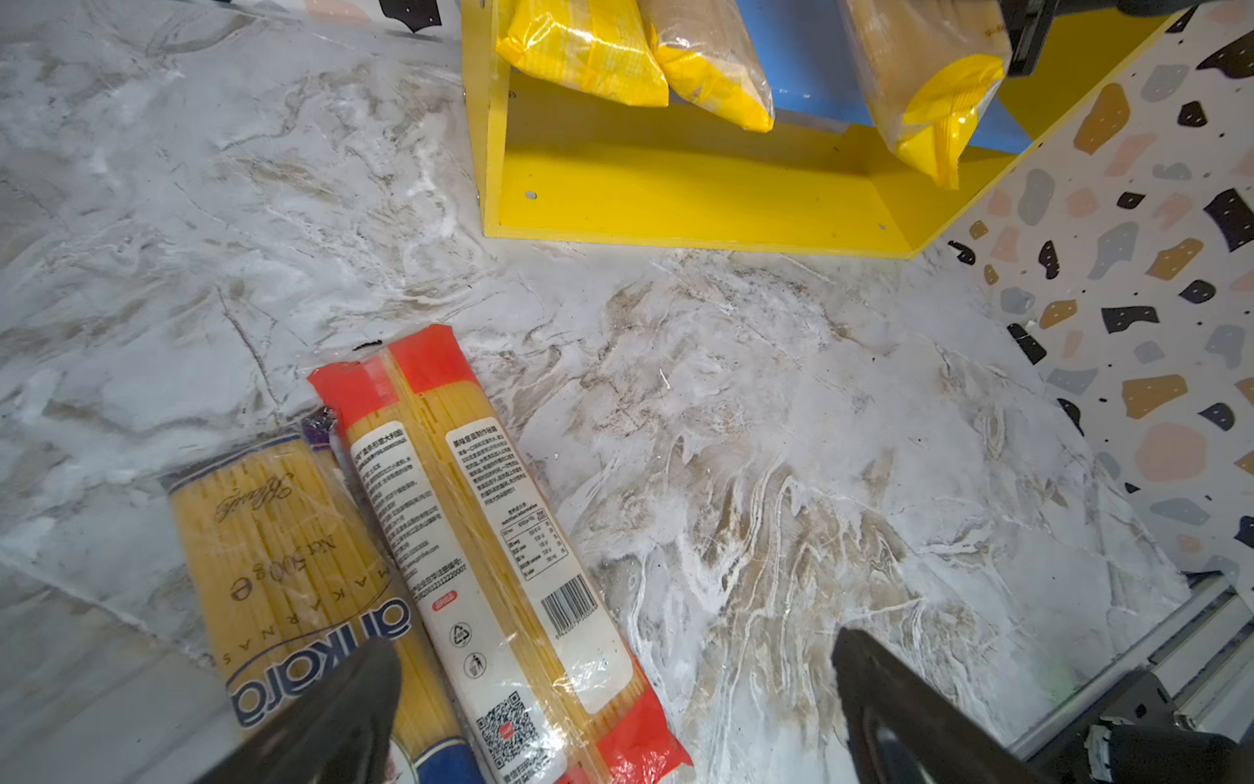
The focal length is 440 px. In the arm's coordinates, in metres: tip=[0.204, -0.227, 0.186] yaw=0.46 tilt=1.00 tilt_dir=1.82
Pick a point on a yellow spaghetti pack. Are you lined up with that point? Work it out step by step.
Yellow spaghetti pack: pixel (550, 684)
Going straight down, the gripper lands at: (522, 672)
Gap right in the picture ≈ 0.014 m
Gap up in the picture ≈ -0.005 m
Picture right, in the arm's axes = (cos(yaw), sin(yaw)) = (cos(0.46), sin(0.46)) = (0.896, 0.444)
Picture up, in the arm's axes = (-sin(yaw), cos(yaw)) = (-0.444, 0.896)
Move = gap right * picture right + gap up * picture up = 0.014 * (0.896, 0.444) + (-0.005) * (-0.444, 0.896) = (0.015, 0.002) m
Target = tip + move = (0.204, -0.227) + (0.015, 0.002) = (0.219, -0.225) m
Distance to move = sqrt(0.015^2 + 0.002^2) = 0.015 m
Lined up (within 0.02 m)? 0.015 < 0.02, so yes
